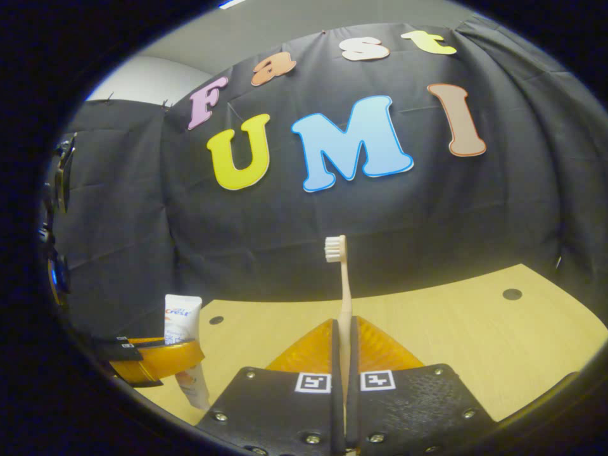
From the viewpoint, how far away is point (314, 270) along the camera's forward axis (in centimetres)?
90.4

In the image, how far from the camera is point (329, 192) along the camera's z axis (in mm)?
843

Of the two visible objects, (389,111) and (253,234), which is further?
(253,234)

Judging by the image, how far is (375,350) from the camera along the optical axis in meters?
0.086

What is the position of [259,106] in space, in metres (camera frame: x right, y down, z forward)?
(-0.269, -0.757, 0.948)

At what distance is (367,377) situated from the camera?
61 mm

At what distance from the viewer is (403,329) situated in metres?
0.423

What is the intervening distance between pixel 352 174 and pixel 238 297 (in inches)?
34.97

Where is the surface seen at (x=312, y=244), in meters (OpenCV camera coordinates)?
(0.037, 0.077, 0.894)

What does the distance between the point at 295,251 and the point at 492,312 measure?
794 millimetres

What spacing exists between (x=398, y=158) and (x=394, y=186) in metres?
0.128

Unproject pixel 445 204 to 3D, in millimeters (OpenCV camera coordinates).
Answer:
(530, -115, 661)

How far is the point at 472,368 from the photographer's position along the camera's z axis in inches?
7.95

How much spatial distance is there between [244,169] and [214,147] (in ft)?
0.924

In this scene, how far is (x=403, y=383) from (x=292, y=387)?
4.5 centimetres

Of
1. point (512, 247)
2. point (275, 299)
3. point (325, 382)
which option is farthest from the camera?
point (275, 299)

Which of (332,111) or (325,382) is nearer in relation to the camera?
(325,382)

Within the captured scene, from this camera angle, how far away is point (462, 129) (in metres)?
0.573

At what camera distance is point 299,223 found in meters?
0.905

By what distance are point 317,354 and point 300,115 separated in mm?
1035

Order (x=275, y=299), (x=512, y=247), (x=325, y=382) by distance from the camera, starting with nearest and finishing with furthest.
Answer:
(x=325, y=382) → (x=512, y=247) → (x=275, y=299)

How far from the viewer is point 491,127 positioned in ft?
1.677
